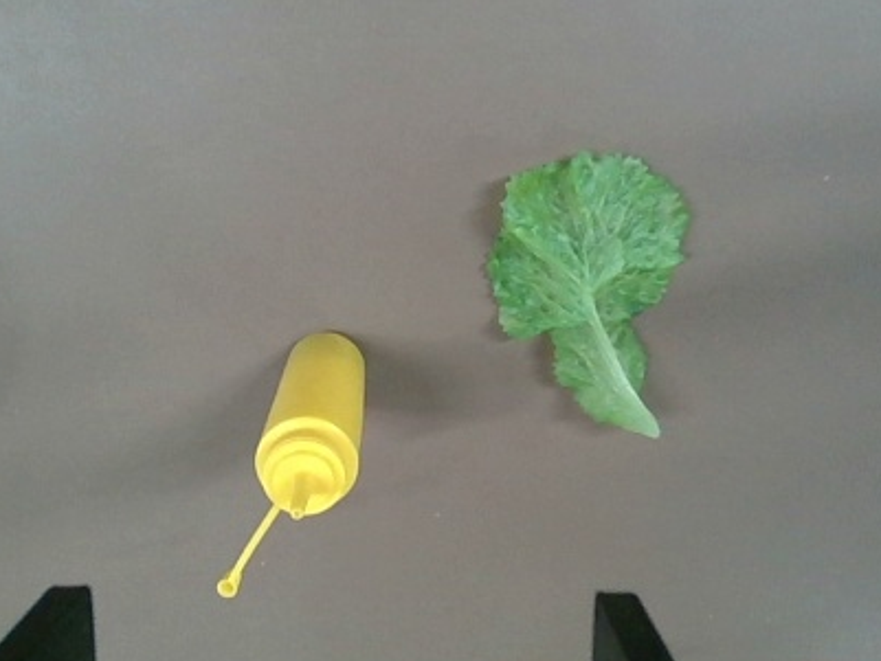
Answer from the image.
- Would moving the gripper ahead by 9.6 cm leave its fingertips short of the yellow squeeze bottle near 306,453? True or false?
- true
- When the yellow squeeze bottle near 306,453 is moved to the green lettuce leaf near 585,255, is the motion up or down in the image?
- up
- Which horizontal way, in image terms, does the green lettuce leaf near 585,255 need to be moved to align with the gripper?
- left
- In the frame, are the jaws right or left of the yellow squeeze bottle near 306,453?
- right
